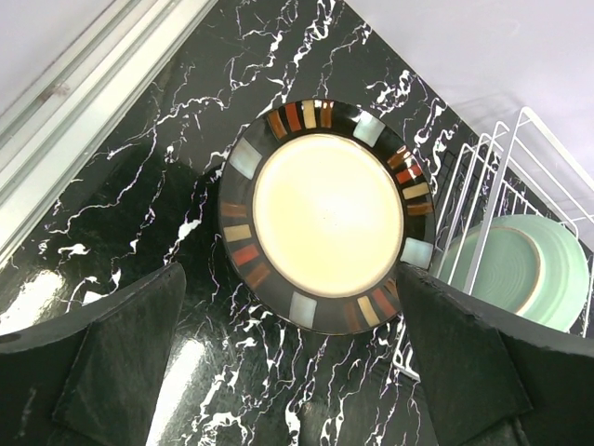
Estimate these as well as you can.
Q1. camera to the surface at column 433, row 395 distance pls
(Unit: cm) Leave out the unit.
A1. 11.2

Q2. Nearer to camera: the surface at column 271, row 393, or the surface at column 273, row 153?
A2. surface at column 273, row 153

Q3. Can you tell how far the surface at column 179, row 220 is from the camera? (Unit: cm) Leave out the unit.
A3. 37.1

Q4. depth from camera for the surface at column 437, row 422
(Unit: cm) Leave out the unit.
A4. 10.9

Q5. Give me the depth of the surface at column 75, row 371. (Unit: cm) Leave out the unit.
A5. 7.4

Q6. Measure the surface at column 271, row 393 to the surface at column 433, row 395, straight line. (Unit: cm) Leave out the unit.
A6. 31.5

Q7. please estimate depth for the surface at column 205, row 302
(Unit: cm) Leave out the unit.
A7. 37.2

